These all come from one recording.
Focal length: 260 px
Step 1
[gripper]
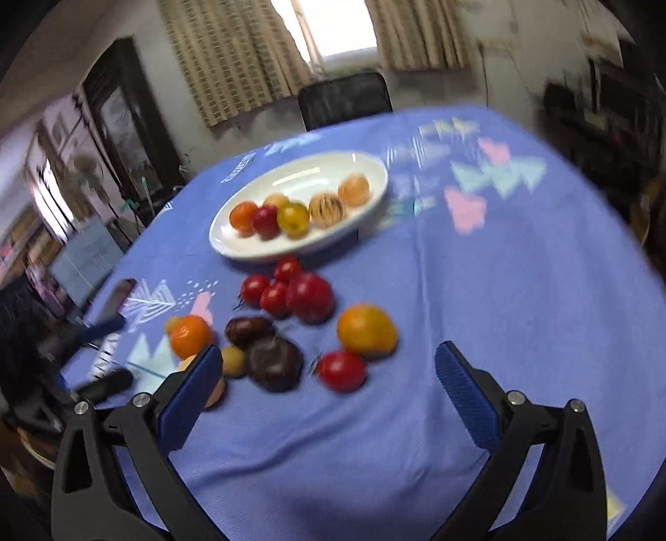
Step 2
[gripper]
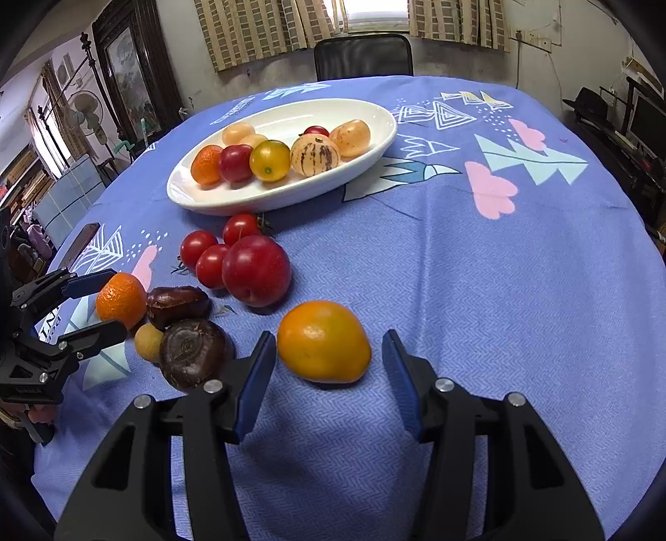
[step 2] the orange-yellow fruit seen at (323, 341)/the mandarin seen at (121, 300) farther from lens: mandarin
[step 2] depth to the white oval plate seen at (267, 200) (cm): 16.4
